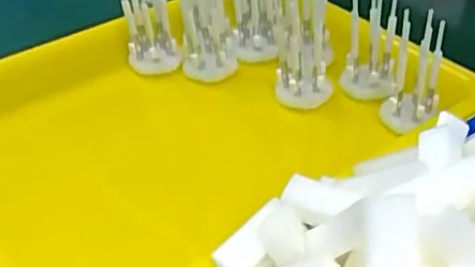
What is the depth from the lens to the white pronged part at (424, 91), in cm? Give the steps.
Edge pixels: (442, 19), (398, 133)
True size across the view ≈ 7.6 cm
Apparent size = sqrt((442 - 398)^2 + (133 - 19)^2) = 122 px
Focal length ≈ 650 px
Distance = focal length * true size / apparent size = 650 * 7.6 / 122 = 40.5 cm
